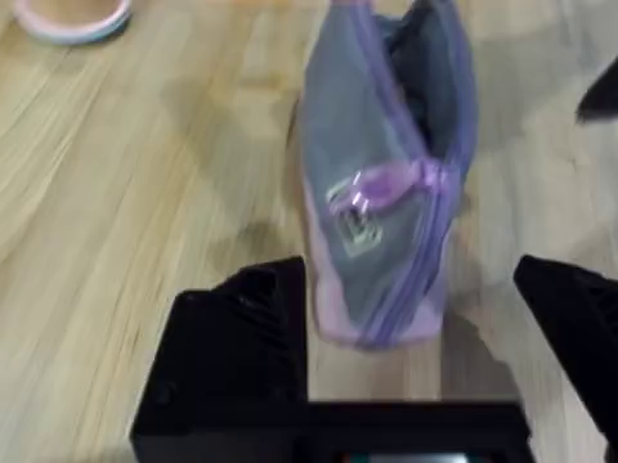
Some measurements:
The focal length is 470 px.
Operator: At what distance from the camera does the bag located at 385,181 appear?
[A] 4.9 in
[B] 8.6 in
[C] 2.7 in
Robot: [B] 8.6 in
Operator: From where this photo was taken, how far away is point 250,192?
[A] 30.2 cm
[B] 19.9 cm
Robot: [A] 30.2 cm
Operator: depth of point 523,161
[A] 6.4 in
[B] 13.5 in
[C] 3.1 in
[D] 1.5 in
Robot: [B] 13.5 in
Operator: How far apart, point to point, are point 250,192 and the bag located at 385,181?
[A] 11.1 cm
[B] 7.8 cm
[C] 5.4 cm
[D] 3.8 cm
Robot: [A] 11.1 cm
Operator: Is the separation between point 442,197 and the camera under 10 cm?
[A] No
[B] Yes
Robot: [A] No
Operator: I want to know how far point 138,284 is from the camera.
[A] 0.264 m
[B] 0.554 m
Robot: [A] 0.264 m
